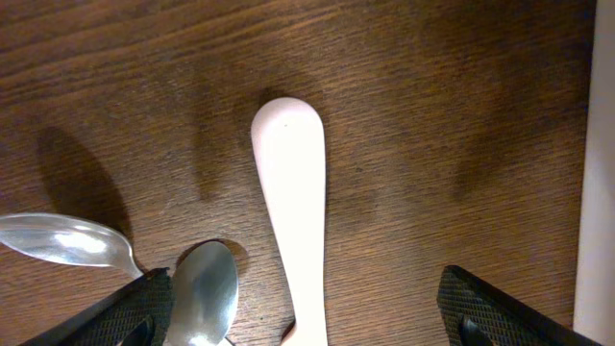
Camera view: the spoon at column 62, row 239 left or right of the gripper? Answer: left
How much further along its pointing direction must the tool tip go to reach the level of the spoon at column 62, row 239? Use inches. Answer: 0.5 in
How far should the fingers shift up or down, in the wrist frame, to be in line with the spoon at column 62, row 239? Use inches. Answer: 0.3 in up
